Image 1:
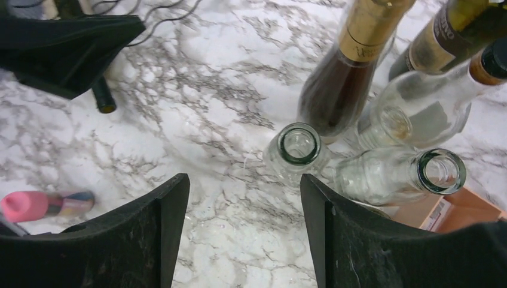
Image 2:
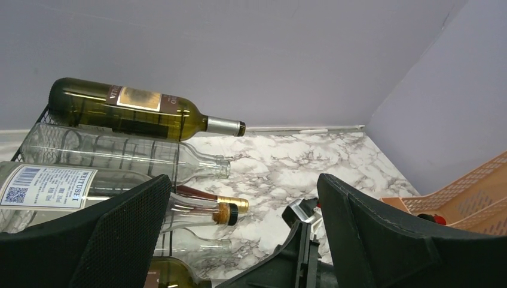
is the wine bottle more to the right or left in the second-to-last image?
Right
